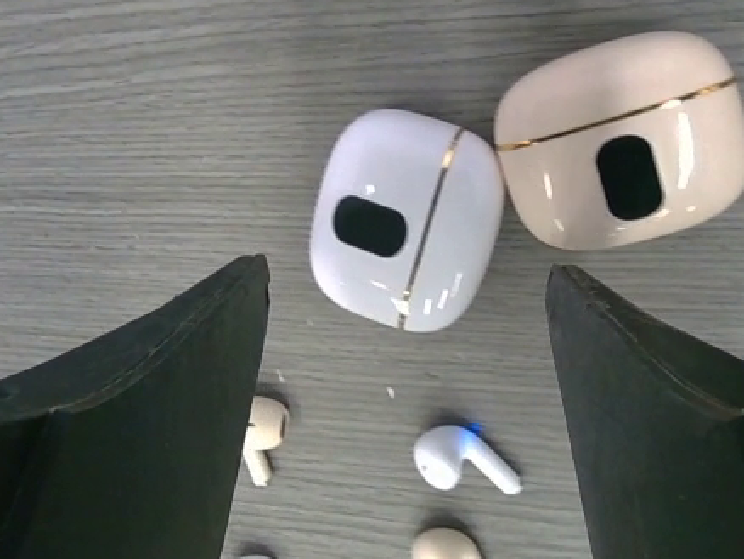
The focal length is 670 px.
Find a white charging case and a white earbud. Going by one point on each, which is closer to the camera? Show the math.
White charging case: at (411, 189), depth ≈ 15.4 cm
White earbud: at (442, 447), depth ≈ 18.5 cm
Compare the depths: 15.4 < 18.5
Closer to the camera: white charging case
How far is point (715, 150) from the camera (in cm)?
13.8
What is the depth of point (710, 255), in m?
0.164
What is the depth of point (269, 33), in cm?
17.7
